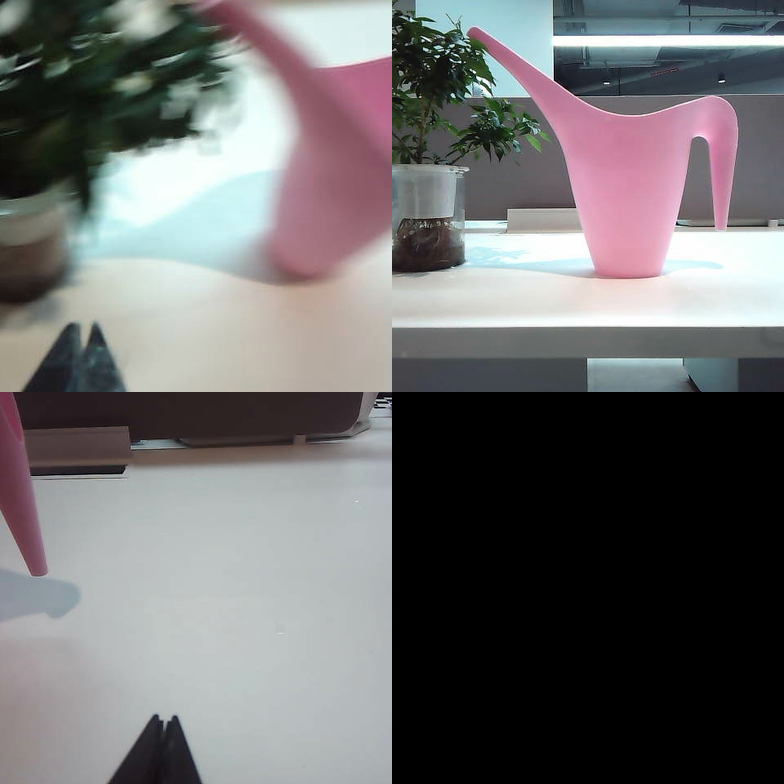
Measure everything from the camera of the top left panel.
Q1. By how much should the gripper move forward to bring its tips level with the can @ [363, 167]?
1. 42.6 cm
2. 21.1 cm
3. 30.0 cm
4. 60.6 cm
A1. 2.

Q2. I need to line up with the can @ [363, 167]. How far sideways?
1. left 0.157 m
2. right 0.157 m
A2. 2.

